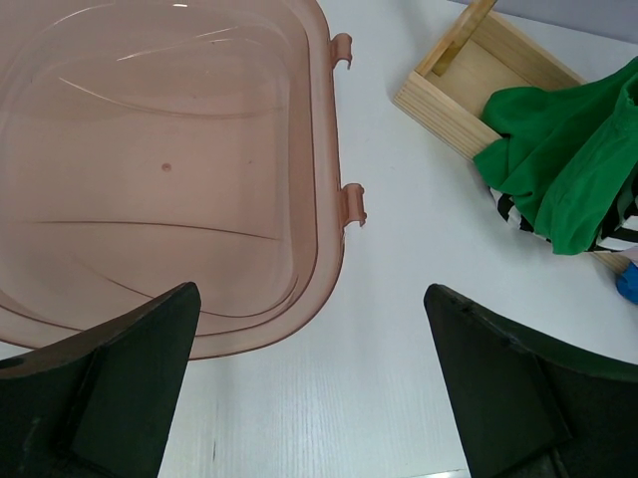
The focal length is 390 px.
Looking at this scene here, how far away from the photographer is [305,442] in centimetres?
36.5

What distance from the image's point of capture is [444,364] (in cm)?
13.2

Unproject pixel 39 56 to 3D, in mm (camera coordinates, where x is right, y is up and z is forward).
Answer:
(-305, 203, 417)

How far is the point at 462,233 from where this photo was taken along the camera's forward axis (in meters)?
0.50

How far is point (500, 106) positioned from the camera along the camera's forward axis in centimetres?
53.2

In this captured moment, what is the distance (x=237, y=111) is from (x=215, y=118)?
0.03 meters

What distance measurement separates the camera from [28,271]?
0.35m

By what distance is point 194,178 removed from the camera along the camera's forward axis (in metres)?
0.43

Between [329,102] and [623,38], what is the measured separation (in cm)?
77.9

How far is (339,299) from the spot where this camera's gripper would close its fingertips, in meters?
0.28

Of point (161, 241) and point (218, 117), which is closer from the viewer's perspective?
point (161, 241)

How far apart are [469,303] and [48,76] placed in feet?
1.64

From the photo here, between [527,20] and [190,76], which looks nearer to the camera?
[190,76]

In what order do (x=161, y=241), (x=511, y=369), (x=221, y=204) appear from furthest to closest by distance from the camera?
(x=221, y=204)
(x=161, y=241)
(x=511, y=369)

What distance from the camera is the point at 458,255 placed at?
48.5cm

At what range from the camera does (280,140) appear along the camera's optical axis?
1.548 ft

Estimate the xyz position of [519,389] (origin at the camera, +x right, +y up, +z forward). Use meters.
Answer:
(0.043, -0.032, 0.083)

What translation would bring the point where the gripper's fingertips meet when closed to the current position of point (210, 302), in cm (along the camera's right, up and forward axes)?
(-10.6, -3.9, 23.4)

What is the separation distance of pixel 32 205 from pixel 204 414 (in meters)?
0.26

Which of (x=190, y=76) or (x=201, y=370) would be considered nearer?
(x=201, y=370)

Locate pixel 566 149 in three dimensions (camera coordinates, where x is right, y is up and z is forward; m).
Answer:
(0.296, 0.112, 0.462)

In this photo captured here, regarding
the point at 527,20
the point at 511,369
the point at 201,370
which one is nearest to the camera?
the point at 511,369

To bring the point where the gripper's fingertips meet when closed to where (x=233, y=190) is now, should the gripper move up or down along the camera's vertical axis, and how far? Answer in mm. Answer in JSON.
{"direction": "up", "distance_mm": 78}

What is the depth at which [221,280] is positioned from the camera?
395 mm

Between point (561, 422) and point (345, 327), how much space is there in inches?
13.83

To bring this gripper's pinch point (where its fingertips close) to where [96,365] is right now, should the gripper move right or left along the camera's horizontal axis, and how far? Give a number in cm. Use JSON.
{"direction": "left", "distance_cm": 4.4}

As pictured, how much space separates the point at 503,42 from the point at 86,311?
0.69 metres
